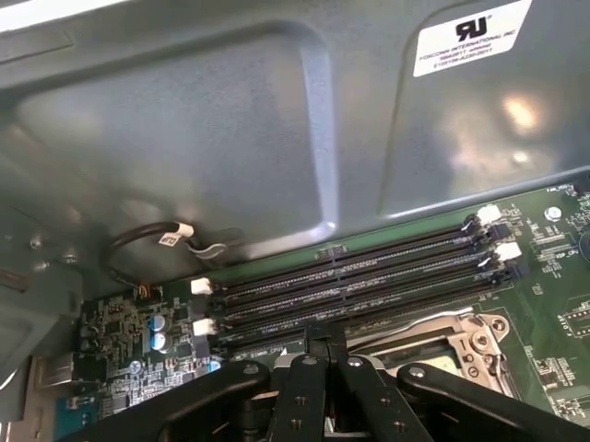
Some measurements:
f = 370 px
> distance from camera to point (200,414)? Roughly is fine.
About 9 cm.
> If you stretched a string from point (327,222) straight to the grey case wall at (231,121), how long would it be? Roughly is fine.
About 9 cm.
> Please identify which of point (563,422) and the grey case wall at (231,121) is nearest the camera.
Point (563,422).
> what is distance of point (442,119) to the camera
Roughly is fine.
About 13 cm.
